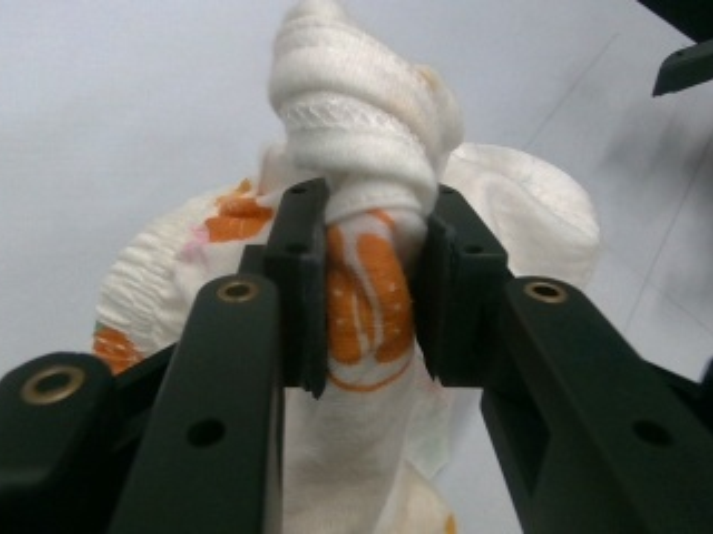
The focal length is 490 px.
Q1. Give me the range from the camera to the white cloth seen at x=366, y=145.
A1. The depth at the white cloth seen at x=366, y=145 is 93 mm.

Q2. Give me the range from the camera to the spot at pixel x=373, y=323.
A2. The depth at the spot at pixel x=373, y=323 is 92 mm.

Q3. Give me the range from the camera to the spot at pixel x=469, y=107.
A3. The depth at the spot at pixel x=469, y=107 is 271 mm.

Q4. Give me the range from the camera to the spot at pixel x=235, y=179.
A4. The depth at the spot at pixel x=235, y=179 is 203 mm.

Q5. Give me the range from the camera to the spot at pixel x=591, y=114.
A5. The depth at the spot at pixel x=591, y=114 is 306 mm.

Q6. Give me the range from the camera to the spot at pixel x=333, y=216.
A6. The depth at the spot at pixel x=333, y=216 is 96 mm.

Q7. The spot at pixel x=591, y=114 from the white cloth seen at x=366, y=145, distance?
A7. The real-world distance between the spot at pixel x=591, y=114 and the white cloth seen at x=366, y=145 is approximately 267 mm.

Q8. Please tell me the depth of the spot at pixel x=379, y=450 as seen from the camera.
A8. Along the camera's viewing axis, the spot at pixel x=379, y=450 is 101 mm out.

